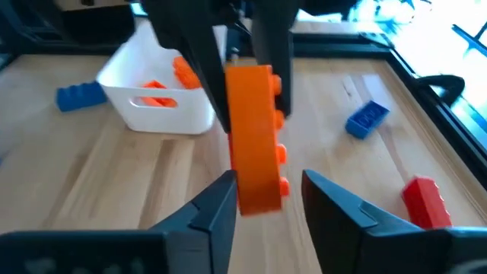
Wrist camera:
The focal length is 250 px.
From the end effector fingertips to the orange block at pixel (257, 154) it is 1.3 centimeters.
In the plane at right angles to the fingers, the tool must move to align with the red block at pixel (421, 197) by 17.6 centimeters right and 9.5 centimeters down.
The red block at pixel (421, 197) is at a depth of 26.2 centimeters.
In the pointing direction, the distance still to close between the jaws and the blue block at pixel (367, 117) is 25.4 centimeters.
